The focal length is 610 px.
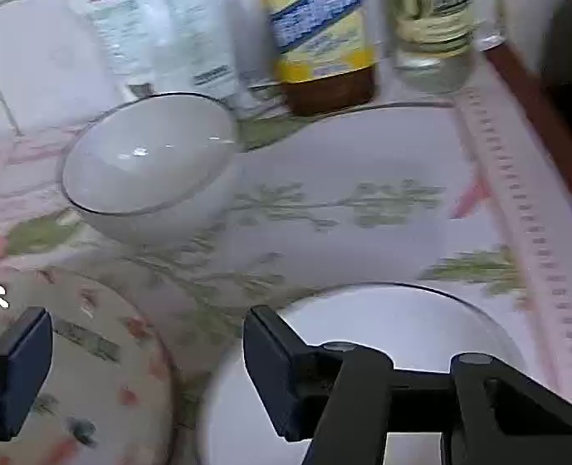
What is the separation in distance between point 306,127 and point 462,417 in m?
0.404

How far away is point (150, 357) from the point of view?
289 mm

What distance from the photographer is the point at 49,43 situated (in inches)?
19.24

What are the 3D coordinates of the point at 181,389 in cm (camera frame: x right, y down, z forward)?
(-5.5, 8.6, 32.9)

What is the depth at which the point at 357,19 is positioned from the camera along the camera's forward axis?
42.8 cm

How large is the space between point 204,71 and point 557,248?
28.8 cm

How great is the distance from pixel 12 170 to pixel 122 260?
178 mm

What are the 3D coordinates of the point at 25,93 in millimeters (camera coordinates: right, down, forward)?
(-236, -128, 521)

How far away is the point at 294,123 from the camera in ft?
1.564

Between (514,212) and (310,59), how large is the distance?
18.4 cm

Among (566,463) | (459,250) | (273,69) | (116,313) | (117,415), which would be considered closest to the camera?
(566,463)

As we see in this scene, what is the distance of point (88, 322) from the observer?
32.2 cm

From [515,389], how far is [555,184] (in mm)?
335

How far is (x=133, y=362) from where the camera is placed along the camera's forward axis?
11.76 inches

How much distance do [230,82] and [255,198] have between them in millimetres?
107

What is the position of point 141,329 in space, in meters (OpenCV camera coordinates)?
(-0.071, 0.049, 0.301)

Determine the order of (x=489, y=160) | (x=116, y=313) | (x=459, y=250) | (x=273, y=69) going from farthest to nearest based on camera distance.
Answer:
(x=273, y=69)
(x=489, y=160)
(x=459, y=250)
(x=116, y=313)

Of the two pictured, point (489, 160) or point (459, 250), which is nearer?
point (459, 250)

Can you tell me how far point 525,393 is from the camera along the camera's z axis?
8.7cm

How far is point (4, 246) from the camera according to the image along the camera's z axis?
0.437 metres

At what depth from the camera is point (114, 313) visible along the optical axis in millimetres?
314

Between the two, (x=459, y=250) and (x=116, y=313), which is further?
(x=459, y=250)
